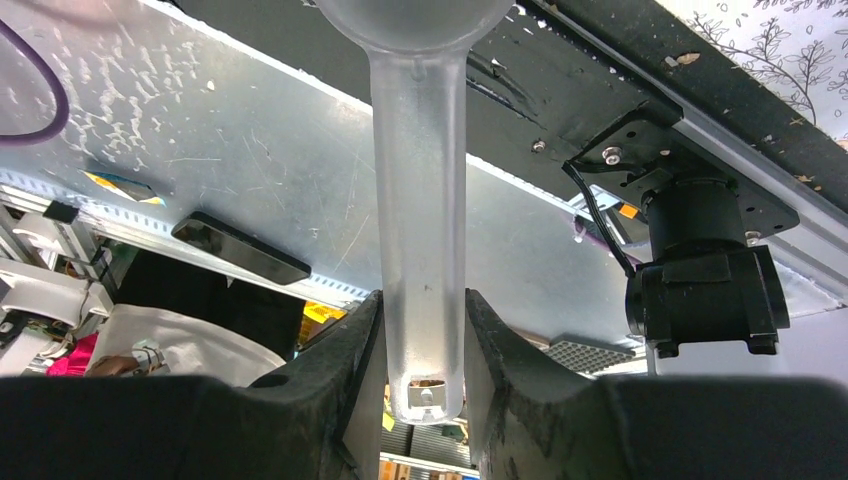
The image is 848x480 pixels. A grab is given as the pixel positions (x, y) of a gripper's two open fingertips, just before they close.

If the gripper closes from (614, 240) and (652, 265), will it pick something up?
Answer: No

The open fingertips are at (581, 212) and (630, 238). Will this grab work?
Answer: Yes

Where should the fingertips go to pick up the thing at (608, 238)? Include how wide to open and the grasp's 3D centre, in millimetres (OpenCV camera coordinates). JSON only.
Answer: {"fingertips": [[593, 231], [621, 216]], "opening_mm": 29, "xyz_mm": [147, -17, 355]}

